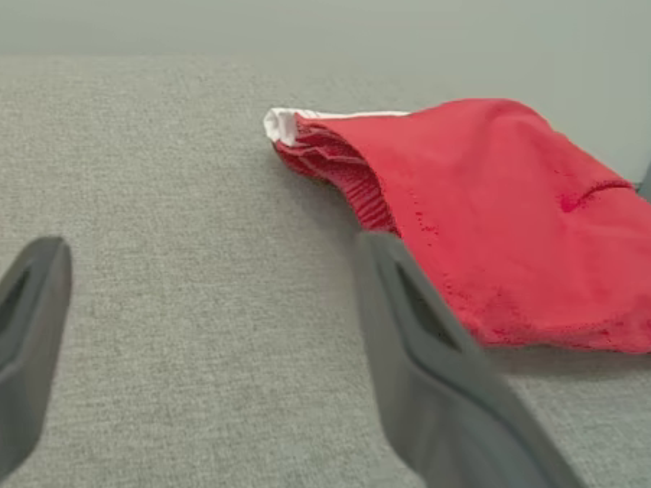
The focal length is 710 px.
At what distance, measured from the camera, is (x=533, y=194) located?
0.330 meters

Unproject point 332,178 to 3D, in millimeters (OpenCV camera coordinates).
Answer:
(2, -28, 307)

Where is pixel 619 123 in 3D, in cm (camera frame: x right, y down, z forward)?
(38.6, -16.4, 103.2)

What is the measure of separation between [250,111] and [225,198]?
0.295 feet

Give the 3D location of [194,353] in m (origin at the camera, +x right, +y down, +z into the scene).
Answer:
(-0.046, 0.038, 0.247)

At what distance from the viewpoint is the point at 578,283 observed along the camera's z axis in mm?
294

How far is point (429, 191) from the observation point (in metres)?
0.271

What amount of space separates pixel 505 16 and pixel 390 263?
81.6 centimetres

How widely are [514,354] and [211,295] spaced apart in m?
0.117

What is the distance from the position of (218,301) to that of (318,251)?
57 millimetres

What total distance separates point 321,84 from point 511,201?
0.563 feet

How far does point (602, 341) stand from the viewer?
0.911 ft

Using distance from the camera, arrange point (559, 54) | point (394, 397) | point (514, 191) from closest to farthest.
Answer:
point (394, 397)
point (514, 191)
point (559, 54)

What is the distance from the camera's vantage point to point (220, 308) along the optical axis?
0.875 ft

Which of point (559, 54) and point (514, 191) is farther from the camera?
point (559, 54)

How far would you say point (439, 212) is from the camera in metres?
0.268

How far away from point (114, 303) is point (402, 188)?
4.41 inches

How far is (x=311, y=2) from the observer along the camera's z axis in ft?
2.469

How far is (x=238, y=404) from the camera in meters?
0.236

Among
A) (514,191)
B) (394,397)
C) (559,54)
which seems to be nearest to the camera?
(394,397)

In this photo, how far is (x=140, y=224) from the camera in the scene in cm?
29.3

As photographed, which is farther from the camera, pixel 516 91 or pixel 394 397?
pixel 516 91
